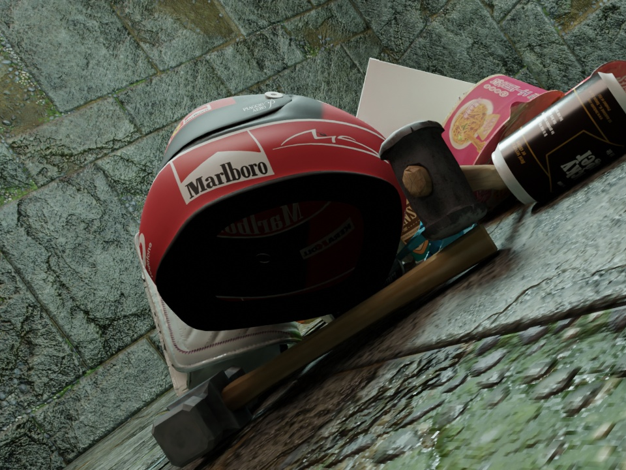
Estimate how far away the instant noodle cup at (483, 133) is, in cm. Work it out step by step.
Edges: (555, 90), (489, 211)
Actual size ≈ 17.1 cm
Apparent size = √((555 − 489)² + (211 − 90)²) = 138 px
Focal length ≈ 600 px
Distance from the camera = focal length × actual size ÷ apparent size = 600 × 17.1 ÷ 138 = 74.3 cm
